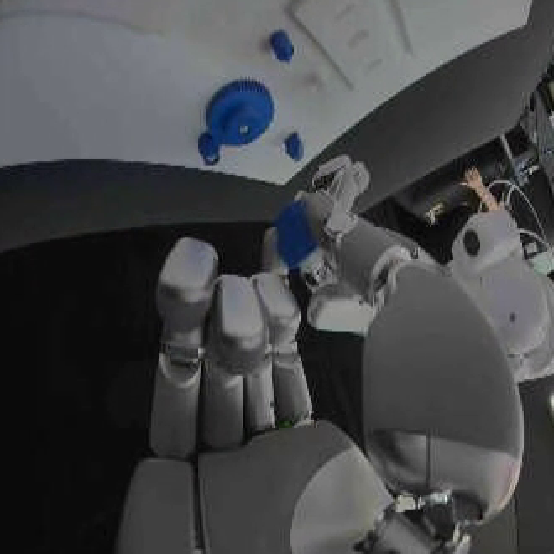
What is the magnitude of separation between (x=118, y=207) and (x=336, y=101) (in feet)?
0.89

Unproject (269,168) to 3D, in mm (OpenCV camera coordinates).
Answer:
(-12, -119, 298)

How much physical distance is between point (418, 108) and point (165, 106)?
33.0cm

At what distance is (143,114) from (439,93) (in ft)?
1.18

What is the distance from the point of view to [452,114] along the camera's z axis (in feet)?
0.93

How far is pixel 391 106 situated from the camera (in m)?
0.25

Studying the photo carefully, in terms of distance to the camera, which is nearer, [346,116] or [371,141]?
[346,116]

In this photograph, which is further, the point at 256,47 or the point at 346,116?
the point at 346,116

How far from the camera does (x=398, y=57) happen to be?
161mm

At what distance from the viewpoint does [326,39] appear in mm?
135

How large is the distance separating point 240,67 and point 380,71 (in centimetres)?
13.8

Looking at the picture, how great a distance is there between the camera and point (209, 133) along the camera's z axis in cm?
19.7

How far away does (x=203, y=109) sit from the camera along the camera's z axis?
0.567 feet

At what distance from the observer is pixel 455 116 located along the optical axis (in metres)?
0.29

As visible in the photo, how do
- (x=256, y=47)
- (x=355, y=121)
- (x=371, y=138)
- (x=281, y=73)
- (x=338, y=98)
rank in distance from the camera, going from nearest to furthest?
(x=256, y=47) < (x=281, y=73) < (x=338, y=98) < (x=355, y=121) < (x=371, y=138)

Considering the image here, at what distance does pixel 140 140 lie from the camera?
16.8cm

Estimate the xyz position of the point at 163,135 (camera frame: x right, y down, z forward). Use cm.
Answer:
(-10.4, -10.1, 17.7)

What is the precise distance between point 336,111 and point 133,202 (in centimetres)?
25.4

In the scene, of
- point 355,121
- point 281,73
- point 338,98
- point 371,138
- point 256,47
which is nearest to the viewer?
point 256,47

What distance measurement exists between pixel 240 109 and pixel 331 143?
17.7cm

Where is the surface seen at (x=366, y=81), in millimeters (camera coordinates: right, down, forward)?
(86, -164, 188)

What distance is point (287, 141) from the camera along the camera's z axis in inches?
9.66

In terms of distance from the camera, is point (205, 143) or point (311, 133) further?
point (311, 133)
